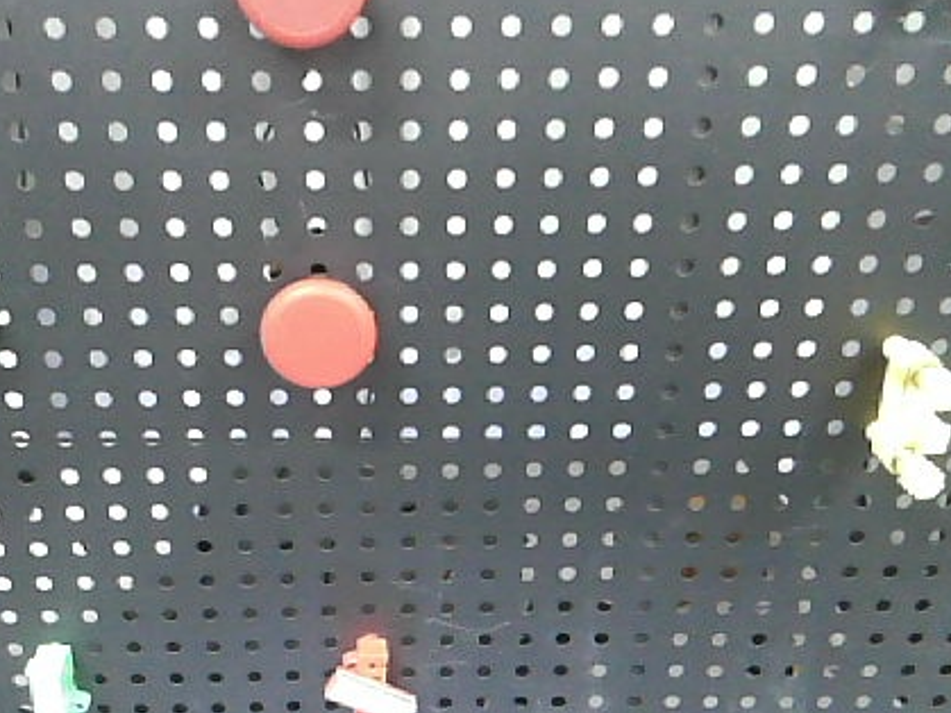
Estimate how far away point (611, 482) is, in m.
0.424
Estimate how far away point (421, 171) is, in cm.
37.1
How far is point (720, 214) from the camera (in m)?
0.380
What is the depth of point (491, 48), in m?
0.355
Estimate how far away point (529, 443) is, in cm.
41.6
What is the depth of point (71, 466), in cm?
41.5
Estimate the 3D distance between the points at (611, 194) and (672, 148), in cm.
2.4
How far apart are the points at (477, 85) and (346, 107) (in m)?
0.043
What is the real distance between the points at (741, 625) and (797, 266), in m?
0.149
